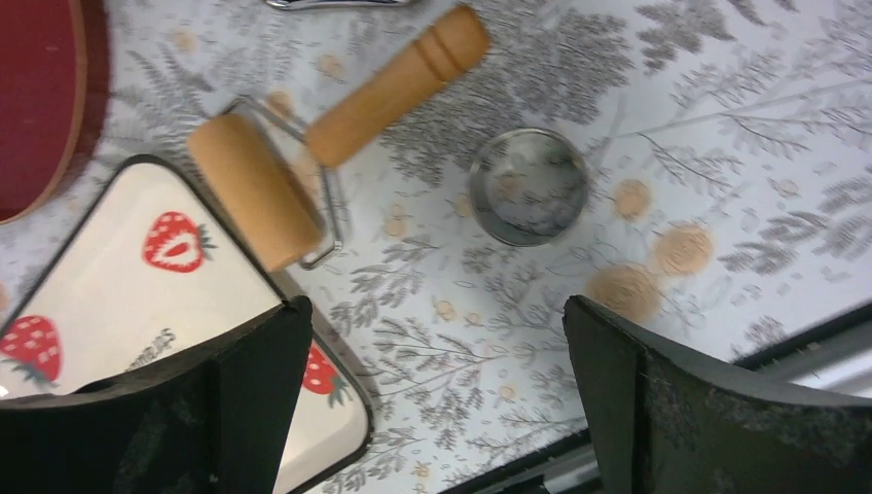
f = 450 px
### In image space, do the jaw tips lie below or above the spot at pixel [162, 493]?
Above

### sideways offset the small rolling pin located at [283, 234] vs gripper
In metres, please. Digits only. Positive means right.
-0.094

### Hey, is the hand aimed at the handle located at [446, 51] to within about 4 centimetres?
Yes

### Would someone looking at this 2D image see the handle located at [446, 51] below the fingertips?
No

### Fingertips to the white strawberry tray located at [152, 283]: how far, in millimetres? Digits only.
299

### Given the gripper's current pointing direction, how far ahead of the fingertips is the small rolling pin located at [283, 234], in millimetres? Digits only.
99

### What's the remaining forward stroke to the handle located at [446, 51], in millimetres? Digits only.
137

